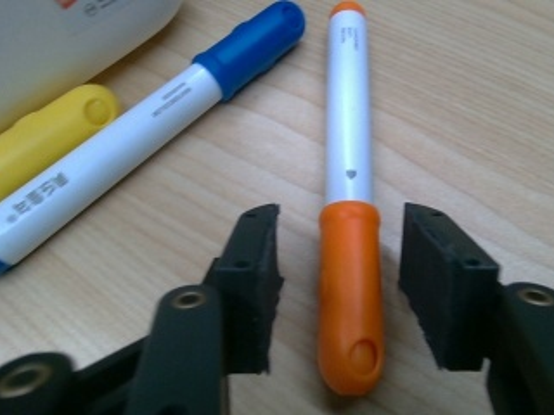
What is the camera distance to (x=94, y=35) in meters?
0.122

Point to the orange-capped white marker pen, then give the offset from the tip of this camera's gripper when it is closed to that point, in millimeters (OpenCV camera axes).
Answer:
[350, 225], offset (-2, -2, -25)

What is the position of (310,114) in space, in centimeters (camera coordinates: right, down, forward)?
(1.2, -3.3, 13.5)

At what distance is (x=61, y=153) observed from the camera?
12.0cm

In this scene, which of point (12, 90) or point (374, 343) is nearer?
point (374, 343)

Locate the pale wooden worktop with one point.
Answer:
(549,130)

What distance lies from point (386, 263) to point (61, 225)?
9.7 cm

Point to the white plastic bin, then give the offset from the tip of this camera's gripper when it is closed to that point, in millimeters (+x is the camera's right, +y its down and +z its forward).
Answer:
(21,44), offset (-88, -51, -2)

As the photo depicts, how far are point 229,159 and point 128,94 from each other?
48mm

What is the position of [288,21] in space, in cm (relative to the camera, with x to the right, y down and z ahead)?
(0.4, -6.7, 13.6)

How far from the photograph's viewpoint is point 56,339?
107 mm

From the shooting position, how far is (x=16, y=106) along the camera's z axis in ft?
0.391

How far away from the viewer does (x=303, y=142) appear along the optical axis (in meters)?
0.130

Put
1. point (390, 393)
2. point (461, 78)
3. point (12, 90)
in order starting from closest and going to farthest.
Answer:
point (390, 393), point (12, 90), point (461, 78)

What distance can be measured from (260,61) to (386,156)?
2.19 inches

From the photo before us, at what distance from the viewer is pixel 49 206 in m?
0.110

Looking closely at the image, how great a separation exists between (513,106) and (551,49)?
0.123 ft

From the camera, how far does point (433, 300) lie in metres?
0.072

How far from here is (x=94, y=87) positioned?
0.125 metres

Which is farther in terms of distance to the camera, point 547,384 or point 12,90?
point 12,90
